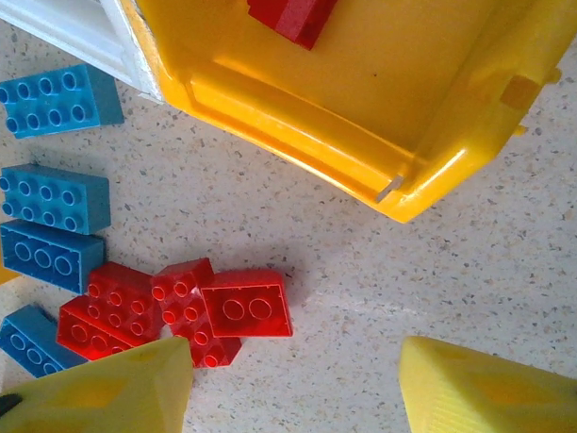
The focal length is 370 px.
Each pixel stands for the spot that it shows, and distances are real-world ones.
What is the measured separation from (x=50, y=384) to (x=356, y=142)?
4.66 inches

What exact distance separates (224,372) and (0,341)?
0.562 ft

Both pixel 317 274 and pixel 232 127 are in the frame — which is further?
pixel 317 274

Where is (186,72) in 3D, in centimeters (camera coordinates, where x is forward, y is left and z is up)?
(14.4, 4.0, 5.6)

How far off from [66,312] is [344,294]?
0.182 m

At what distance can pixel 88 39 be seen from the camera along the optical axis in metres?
0.157

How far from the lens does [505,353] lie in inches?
7.47

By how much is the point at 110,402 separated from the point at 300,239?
0.148m

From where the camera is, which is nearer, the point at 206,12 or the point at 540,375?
the point at 540,375

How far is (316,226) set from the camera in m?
0.199

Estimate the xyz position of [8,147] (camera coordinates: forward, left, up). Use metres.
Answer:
(0.243, 0.187, 0.046)

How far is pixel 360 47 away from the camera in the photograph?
16.5 centimetres

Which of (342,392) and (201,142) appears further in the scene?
(342,392)

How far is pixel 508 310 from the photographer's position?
18.3 centimetres

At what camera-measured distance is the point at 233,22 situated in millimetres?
165

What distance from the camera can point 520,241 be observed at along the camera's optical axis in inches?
6.78

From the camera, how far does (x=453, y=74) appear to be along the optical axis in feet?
0.515

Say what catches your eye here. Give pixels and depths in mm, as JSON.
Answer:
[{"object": "yellow bin", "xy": [297, 139], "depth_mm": 148}, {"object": "red brick", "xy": [292, 10], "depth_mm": 144}]
